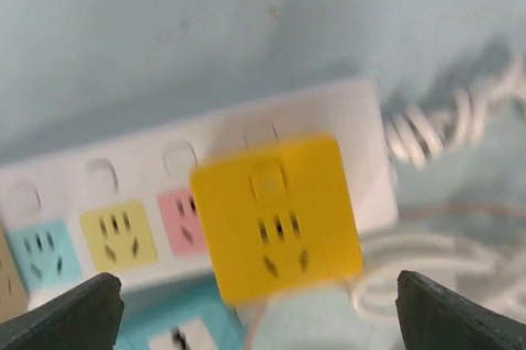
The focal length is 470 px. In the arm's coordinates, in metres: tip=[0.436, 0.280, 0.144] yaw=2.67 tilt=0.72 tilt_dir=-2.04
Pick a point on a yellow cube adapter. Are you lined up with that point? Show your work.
Yellow cube adapter: at (270, 193)
Spot straight below the gripper: (258, 256)
Offset right in the image: about 0.005 m
Offset up in the image: about 0.025 m
Image right, in the arm's axes = (cos(yaw), sin(yaw)) = (cos(2.67), sin(2.67)) = (-0.891, 0.454)
Image up, in the arm's axes = (-sin(yaw), cos(yaw)) = (-0.454, -0.891)
Move = offset right * image right + offset up * image up = 0.005 * (-0.891, 0.454) + 0.025 * (-0.454, -0.891) = (-0.016, -0.020) m
Target = tip + move = (0.436, 0.280) + (-0.016, -0.020) = (0.420, 0.260) m
Distance to move = sqrt((-0.016)^2 + (-0.020)^2) = 0.026 m
Lined up (within 0.02 m)? 0.026 >= 0.02, so no
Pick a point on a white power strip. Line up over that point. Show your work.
White power strip: at (105, 188)
Spot straight below the gripper: (258, 256)
Offset right in the image: about -0.078 m
Offset up in the image: about 0.022 m
Image right, in the arm's axes = (cos(yaw), sin(yaw)) = (cos(2.67), sin(2.67)) = (-0.891, 0.454)
Image up, in the arm's axes = (-sin(yaw), cos(yaw)) = (-0.454, -0.891)
Move = offset right * image right + offset up * image up = -0.078 * (-0.891, 0.454) + 0.022 * (-0.454, -0.891) = (0.060, -0.055) m
Target = tip + move = (0.436, 0.280) + (0.060, -0.055) = (0.496, 0.225) m
Distance to move = sqrt(0.060^2 + (-0.055)^2) = 0.081 m
Lined up to begin with (within 0.02 m)? 0.081 >= 0.02, so no
